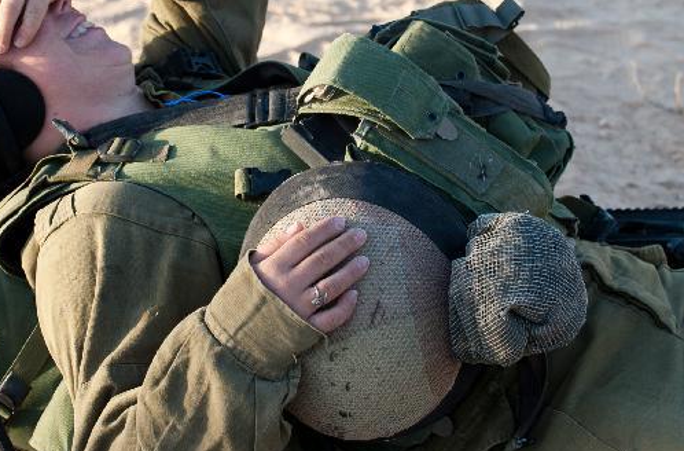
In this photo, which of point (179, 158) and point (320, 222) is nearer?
point (320, 222)

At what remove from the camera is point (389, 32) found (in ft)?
9.79

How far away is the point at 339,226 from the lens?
2.22 m

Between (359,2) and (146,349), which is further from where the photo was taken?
(359,2)

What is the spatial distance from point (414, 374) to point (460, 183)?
0.46 m

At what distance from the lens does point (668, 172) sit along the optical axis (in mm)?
4596

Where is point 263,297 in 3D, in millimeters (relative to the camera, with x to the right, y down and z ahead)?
(-134, 123, 2170)

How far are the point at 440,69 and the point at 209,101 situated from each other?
0.54 metres

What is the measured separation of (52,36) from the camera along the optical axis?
9.68ft

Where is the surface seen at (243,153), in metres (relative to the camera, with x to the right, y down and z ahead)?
(-0.20, -0.15, 2.63)

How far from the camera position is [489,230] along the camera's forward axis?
7.56ft

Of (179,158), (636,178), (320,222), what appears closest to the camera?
(320,222)

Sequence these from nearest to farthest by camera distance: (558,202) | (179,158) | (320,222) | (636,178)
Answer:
(320,222), (179,158), (558,202), (636,178)

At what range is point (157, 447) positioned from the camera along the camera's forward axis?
2261mm

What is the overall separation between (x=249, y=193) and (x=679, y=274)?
108 centimetres

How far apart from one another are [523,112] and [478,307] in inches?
32.5

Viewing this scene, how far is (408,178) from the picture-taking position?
242 centimetres

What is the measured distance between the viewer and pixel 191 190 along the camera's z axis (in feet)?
8.36

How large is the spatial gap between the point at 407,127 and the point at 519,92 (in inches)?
20.0

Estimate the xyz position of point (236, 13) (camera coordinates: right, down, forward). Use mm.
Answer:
(-298, -605, 3644)

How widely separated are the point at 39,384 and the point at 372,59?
100cm

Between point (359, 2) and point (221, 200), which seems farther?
point (359, 2)

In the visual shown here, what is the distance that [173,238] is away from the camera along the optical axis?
2.47 m
